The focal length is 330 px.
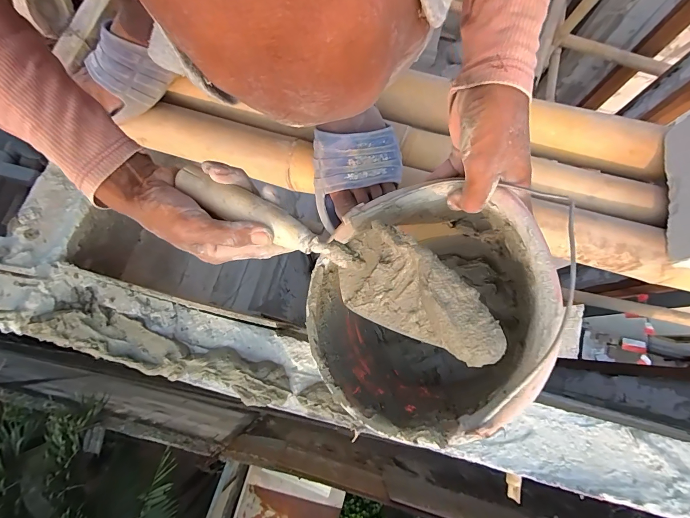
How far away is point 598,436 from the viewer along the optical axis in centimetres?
43.0

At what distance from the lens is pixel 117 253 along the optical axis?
591 millimetres

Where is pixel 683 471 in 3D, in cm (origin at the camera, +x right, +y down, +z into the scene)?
(42.4, 26.6, 41.7)

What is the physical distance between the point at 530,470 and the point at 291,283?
164.5 centimetres

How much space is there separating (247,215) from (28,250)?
437mm

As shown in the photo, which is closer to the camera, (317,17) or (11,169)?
(317,17)

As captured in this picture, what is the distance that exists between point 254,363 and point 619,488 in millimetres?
488

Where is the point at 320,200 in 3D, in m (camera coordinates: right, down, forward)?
(-0.032, -0.077, 0.440)

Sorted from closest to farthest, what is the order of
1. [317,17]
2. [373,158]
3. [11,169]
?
[317,17]
[373,158]
[11,169]

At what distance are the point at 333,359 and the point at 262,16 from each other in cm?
33.4

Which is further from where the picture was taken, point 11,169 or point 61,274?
point 11,169

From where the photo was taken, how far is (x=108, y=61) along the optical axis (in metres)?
0.43

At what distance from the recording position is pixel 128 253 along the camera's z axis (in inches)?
24.13

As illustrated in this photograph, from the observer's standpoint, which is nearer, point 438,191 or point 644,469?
point 438,191

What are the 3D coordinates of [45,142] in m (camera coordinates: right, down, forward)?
(-0.245, -0.095, 0.272)

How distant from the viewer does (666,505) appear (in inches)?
16.00

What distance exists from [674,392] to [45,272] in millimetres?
1943

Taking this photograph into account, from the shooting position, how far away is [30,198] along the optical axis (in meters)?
0.51

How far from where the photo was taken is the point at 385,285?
1.001ft

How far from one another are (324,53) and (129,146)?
283 millimetres

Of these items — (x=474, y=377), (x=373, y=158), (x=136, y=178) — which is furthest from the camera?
(x=373, y=158)

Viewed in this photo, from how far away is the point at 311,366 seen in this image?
0.46m

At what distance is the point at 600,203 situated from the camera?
1.529 ft
